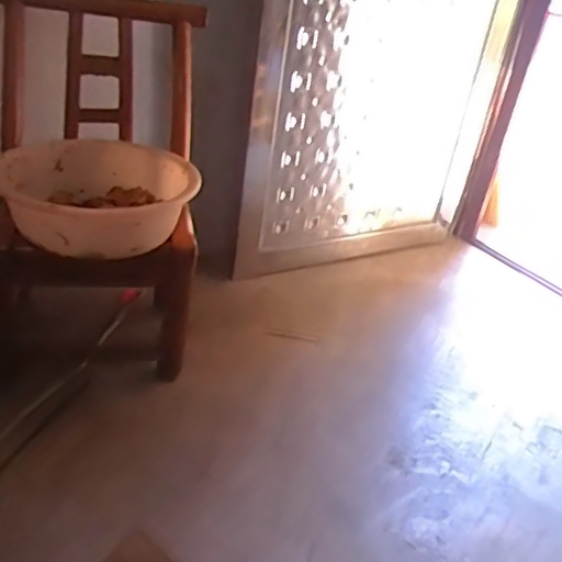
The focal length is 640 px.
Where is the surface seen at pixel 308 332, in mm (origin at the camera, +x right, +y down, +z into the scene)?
(70, 128, 1608)

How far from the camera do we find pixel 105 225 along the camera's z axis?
1.046 meters

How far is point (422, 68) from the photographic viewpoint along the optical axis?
175.1cm

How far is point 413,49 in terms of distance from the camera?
170.7 cm

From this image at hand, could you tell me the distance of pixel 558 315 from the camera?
191.4 cm

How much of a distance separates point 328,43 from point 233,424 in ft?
3.027

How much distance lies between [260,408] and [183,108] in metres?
0.641

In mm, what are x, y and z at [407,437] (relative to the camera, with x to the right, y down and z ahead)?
(258, 319, 1315)

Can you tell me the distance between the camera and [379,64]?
1.664 m

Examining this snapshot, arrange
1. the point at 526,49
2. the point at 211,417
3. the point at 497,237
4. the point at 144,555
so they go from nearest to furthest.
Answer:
the point at 144,555, the point at 211,417, the point at 526,49, the point at 497,237

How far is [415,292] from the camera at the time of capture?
6.083ft

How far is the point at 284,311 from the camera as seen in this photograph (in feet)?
5.414

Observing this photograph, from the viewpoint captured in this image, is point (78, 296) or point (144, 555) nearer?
point (144, 555)

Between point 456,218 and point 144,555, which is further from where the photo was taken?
point 456,218

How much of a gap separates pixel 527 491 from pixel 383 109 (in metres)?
1.026

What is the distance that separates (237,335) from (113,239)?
0.533 meters

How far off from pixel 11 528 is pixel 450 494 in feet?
2.506

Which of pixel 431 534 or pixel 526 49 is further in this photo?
pixel 526 49

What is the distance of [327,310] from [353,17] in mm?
725

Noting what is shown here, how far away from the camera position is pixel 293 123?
5.299 ft

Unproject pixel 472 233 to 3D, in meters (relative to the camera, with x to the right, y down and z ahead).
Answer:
(0.633, -0.158, 2.141)

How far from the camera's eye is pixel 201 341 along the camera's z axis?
4.849 feet

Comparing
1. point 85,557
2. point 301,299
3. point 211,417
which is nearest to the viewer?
point 85,557
